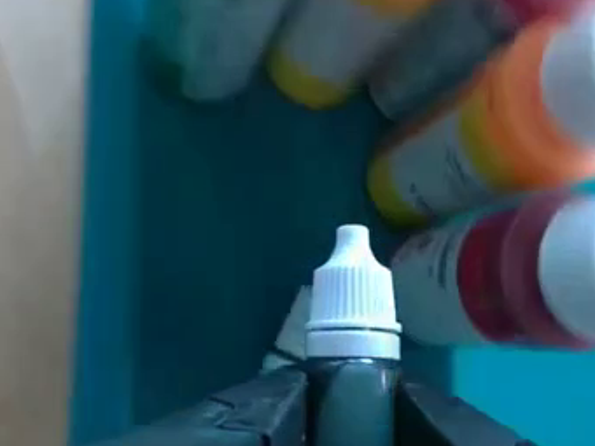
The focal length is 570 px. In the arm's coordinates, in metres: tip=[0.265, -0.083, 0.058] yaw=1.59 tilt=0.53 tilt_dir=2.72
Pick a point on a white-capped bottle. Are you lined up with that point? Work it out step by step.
White-capped bottle: at (352, 371)
Where the gripper would land: (356, 390)
Error right in the picture ≈ -0.005 m
Error up in the picture ≈ 0.003 m
Picture right, in the arm's axes = (cos(yaw), sin(yaw)) = (cos(1.59), sin(1.59)) = (-0.019, 1.000)
Picture up, in the arm's axes = (-sin(yaw), cos(yaw)) = (-1.000, -0.019)
Move = error right × picture right + error up × picture up = -0.005 × (-0.019, 1.000) + 0.003 × (-1.000, -0.019) = (-0.003, -0.005) m
New position = tip + move = (0.265, -0.083) + (-0.003, -0.005) = (0.262, -0.088) m
Distance to move = √((-0.003)² + (-0.005)²) = 0.006 m
Lined up (within 0.02 m)? 0.006 < 0.02, so yes
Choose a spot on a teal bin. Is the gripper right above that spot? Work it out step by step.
Teal bin: at (195, 240)
Where the gripper would land: (356, 390)
Error right in the picture ≈ -0.027 m
Error up in the picture ≈ 0.043 m
Picture right, in the arm's axes = (cos(yaw), sin(yaw)) = (cos(1.59), sin(1.59)) = (-0.019, 1.000)
Picture up, in the arm's axes = (-sin(yaw), cos(yaw)) = (-1.000, -0.019)
Move = error right × picture right + error up × picture up = -0.027 × (-0.019, 1.000) + 0.043 × (-1.000, -0.019) = (-0.042, -0.028) m
New position = tip + move = (0.265, -0.083) + (-0.042, -0.028) = (0.223, -0.111) m
Distance to move = √((-0.042)² + (-0.028)²) = 0.050 m
Lined up (within 0.02 m)? 0.050 ≥ 0.02, so no
